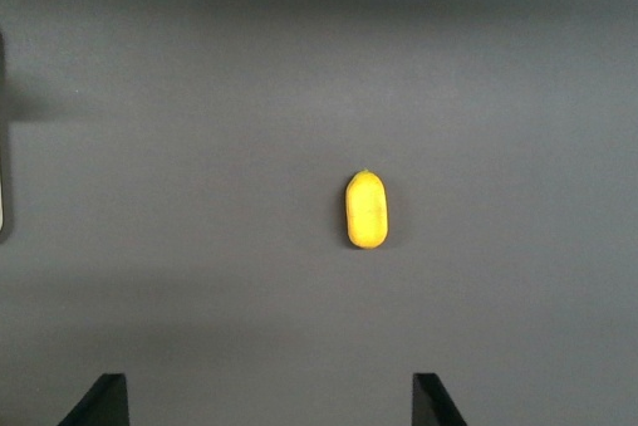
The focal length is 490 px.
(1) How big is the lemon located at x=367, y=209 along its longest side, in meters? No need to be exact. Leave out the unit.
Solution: 0.09
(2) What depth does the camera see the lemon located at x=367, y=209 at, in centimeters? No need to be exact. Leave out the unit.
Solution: 53
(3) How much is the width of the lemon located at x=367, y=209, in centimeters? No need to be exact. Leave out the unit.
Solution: 5
